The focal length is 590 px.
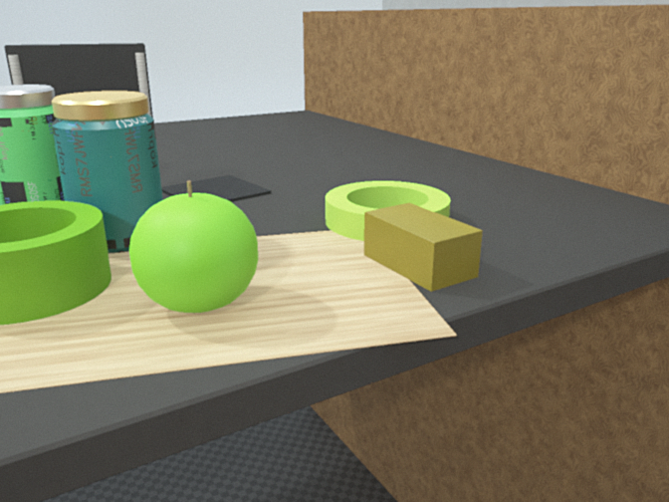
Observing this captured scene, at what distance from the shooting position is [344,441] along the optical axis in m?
1.380

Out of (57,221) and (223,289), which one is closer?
(223,289)

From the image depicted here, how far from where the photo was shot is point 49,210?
43.7 centimetres

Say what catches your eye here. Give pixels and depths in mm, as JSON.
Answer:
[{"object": "block", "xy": [422, 245], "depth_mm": 410}, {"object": "jar", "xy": [21, 142], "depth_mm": 489}, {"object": "tile", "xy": [220, 188], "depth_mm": 651}]

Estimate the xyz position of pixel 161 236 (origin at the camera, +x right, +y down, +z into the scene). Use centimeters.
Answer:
(-10.1, -0.8, 34.4)

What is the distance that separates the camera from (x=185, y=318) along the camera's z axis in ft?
1.236

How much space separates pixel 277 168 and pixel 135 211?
30.2cm

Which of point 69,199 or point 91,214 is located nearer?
point 91,214

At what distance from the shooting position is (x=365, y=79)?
1030 millimetres

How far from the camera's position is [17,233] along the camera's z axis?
438mm

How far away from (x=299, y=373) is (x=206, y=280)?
78 millimetres

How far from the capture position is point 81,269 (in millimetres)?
388

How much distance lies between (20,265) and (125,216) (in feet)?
0.384

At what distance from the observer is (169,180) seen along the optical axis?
697 millimetres

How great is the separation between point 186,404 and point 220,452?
1.143 m

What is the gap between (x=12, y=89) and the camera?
1.621 ft

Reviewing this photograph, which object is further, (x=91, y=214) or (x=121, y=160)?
(x=121, y=160)

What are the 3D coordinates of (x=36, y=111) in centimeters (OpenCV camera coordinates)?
(-24.9, -11.6, 49.2)
